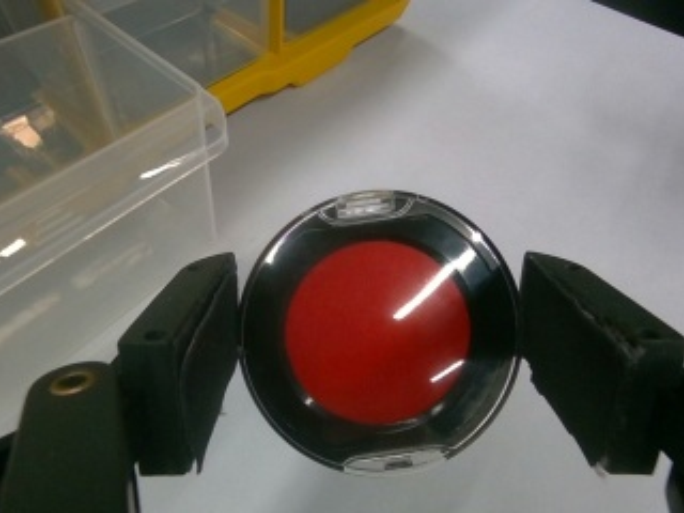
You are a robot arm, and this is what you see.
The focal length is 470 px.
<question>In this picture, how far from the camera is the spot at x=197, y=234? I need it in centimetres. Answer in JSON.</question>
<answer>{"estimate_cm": 19.8}</answer>
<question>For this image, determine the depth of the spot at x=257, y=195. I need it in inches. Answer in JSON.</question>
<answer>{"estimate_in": 10.1}</answer>
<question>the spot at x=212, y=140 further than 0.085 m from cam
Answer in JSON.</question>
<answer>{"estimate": true}</answer>
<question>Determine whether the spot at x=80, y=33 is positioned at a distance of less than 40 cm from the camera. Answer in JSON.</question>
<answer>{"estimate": true}</answer>
